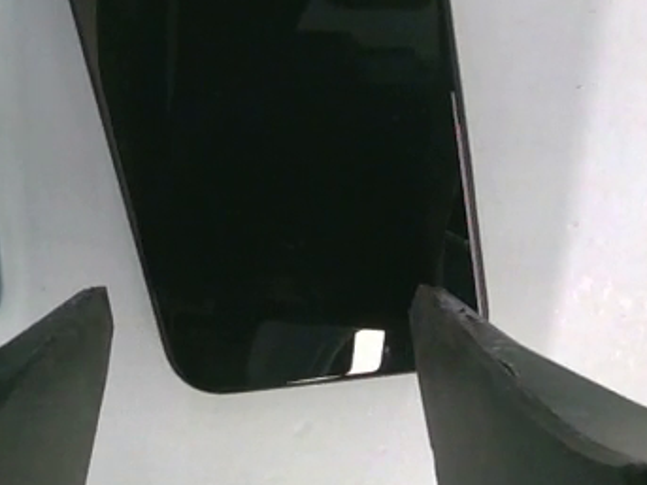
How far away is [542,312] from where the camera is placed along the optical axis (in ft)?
0.529

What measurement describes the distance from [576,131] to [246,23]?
0.224ft

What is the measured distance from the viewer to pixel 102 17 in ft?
0.457

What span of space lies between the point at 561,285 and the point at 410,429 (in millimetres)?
47

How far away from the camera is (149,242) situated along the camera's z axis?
155 millimetres

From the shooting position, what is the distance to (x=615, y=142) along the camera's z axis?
0.148 metres

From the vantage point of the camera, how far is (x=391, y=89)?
14.4 cm

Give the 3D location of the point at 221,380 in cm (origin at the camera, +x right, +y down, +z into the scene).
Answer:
(-2.3, 3.1, 16.7)

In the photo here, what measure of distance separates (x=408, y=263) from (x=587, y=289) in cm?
3.8

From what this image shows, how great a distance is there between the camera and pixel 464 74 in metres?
0.145

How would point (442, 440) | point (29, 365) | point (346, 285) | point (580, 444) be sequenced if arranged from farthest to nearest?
point (346, 285), point (442, 440), point (29, 365), point (580, 444)

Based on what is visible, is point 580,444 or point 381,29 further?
point 381,29

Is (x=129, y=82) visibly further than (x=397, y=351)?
No

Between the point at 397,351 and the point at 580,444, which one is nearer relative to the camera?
the point at 580,444

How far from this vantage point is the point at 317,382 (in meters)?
0.167

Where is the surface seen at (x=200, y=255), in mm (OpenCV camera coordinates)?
(-26, 3, 156)

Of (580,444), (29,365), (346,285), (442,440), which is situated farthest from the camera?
(346,285)

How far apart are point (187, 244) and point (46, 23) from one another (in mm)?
54

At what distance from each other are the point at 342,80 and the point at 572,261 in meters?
0.061

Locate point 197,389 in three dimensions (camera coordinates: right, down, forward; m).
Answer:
(-0.029, 0.034, 0.171)

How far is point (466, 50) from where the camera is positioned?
0.470 feet

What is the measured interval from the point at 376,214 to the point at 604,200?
46 millimetres

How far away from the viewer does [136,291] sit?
0.163 m
